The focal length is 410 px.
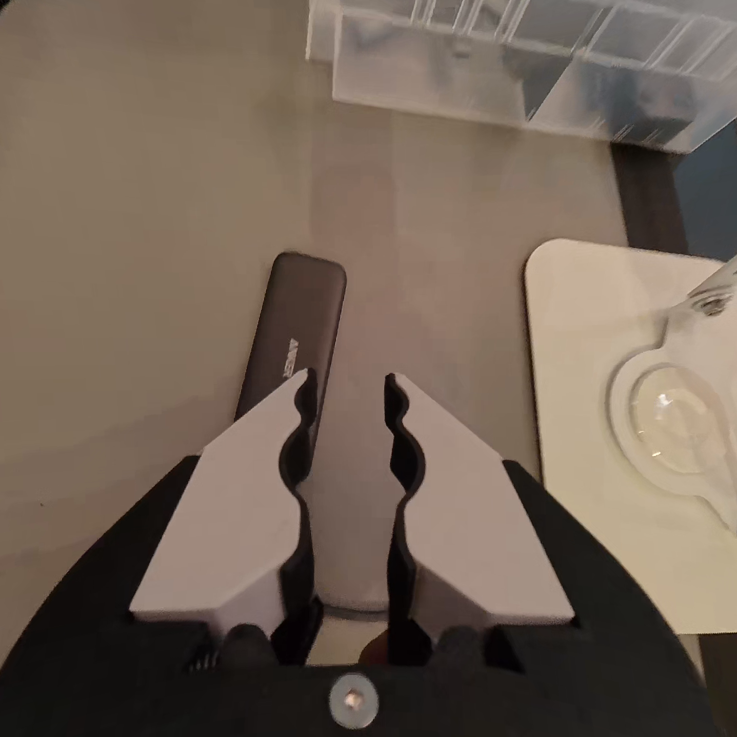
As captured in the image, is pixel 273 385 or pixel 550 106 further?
pixel 550 106

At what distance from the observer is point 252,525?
7.3cm

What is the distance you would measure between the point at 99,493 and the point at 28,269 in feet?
0.391

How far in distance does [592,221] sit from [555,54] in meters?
0.097

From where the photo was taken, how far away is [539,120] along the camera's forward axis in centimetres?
30.5

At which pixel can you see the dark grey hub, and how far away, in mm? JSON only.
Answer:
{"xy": [301, 313], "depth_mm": 217}

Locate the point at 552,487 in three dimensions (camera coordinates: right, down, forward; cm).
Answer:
(9.7, 6.6, 21.9)

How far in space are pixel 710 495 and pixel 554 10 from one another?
268 mm

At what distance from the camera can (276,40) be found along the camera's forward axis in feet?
0.955

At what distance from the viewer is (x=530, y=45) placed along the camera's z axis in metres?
0.255

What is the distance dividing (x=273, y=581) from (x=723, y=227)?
1.286 ft

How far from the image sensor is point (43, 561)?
0.162 m

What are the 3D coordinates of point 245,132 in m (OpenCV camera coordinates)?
(-0.074, -0.137, 0.262)

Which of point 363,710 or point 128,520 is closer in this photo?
point 363,710

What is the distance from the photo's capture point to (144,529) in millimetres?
71

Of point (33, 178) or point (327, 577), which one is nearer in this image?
point (327, 577)

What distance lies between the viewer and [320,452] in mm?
204

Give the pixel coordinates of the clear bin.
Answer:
(552,31)

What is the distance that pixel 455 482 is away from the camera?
86mm
